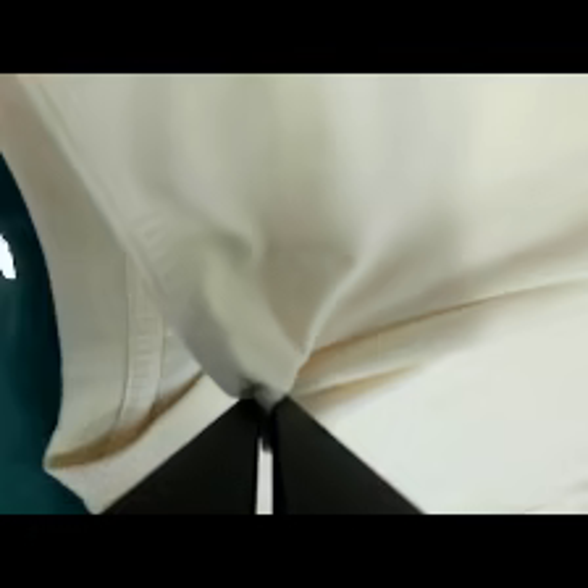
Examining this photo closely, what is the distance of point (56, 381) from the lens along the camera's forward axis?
0.202m

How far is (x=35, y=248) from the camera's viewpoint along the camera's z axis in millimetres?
178

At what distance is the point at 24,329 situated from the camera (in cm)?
19.0

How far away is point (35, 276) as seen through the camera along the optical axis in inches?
7.19

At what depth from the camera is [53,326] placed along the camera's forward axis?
0.631ft

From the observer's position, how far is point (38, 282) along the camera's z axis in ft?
0.602

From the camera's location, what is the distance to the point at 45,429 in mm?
210

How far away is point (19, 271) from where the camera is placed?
0.180 m

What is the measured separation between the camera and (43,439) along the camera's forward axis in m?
0.212
